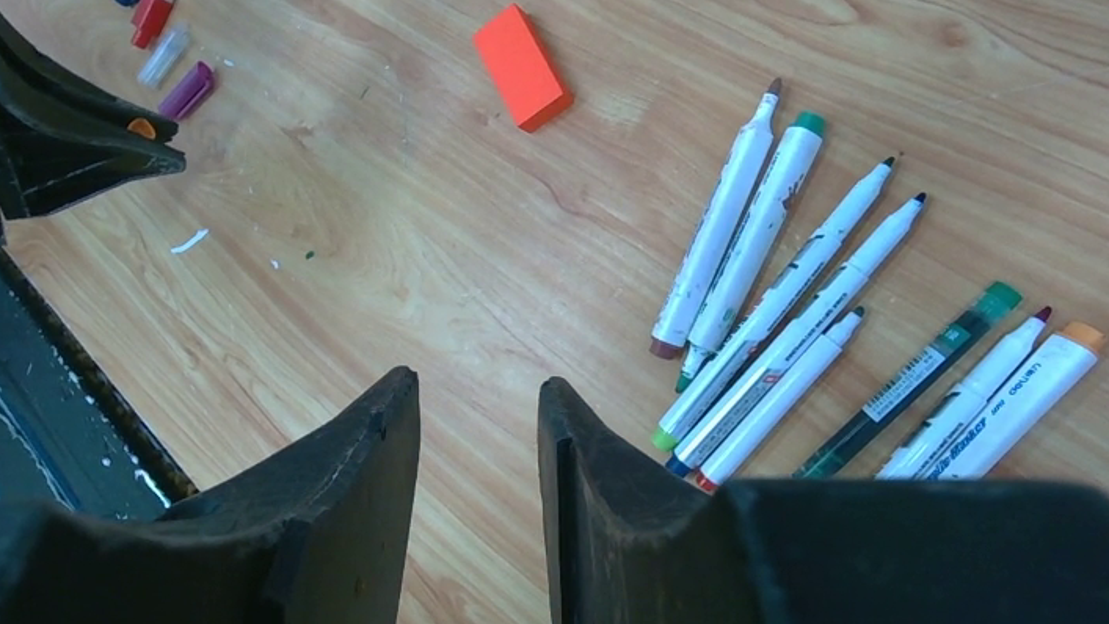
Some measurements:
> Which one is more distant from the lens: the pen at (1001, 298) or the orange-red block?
orange-red block
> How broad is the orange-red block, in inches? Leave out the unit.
1.0
